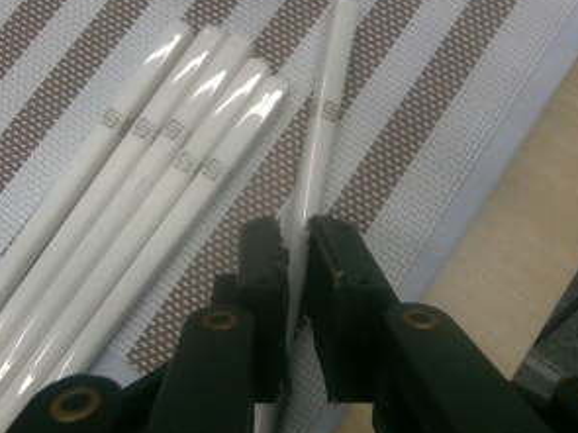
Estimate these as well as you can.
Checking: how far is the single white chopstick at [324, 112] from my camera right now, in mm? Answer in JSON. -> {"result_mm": 120}
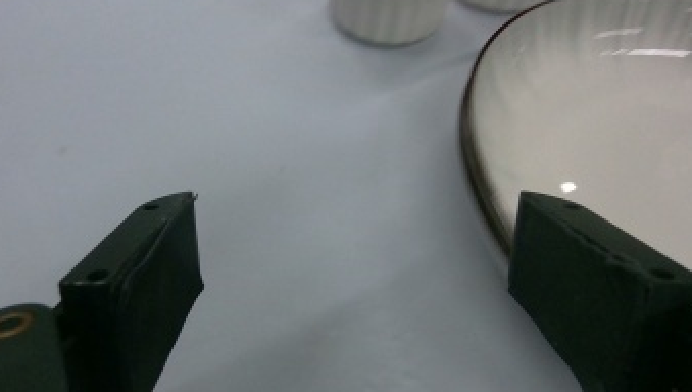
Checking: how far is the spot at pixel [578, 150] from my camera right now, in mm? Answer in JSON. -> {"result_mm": 180}
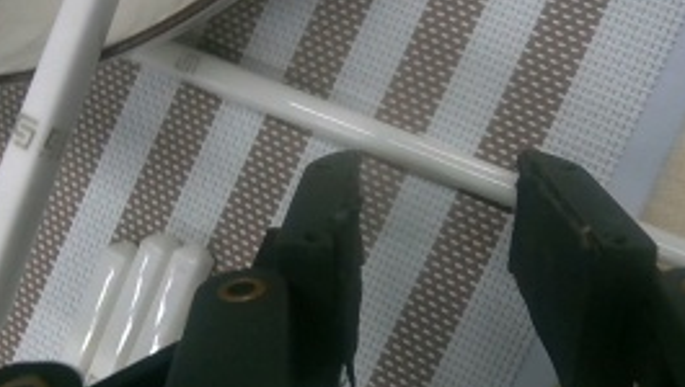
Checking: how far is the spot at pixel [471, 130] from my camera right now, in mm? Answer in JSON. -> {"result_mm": 115}
